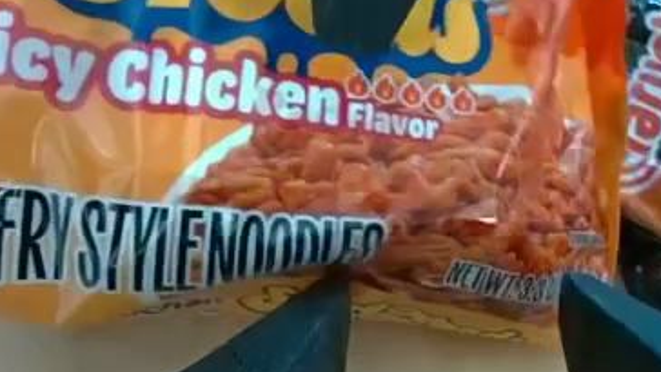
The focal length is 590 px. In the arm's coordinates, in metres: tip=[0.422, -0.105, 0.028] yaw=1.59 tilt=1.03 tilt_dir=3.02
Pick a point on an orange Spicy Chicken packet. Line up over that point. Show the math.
Orange Spicy Chicken packet: at (264, 113)
Going straight down, the gripper lands at: (451, 293)
Gap right in the picture ≈ -0.038 m
Gap up in the picture ≈ 0.013 m
Picture right, in the arm's axes = (cos(yaw), sin(yaw)) = (cos(1.59), sin(1.59)) = (-0.019, 1.000)
Picture up, in the arm's axes = (-sin(yaw), cos(yaw)) = (-1.000, -0.019)
Move = gap right × picture right + gap up × picture up = -0.038 × (-0.019, 1.000) + 0.013 × (-1.000, -0.019) = (-0.012, -0.038) m
Goal = tip + move = (0.422, -0.105) + (-0.012, -0.038) = (0.410, -0.143) m
Length of the move = √((-0.012)² + (-0.038)²) = 0.040 m
Already lined up (within 0.02 m)? 0.040 ≥ 0.02, so no
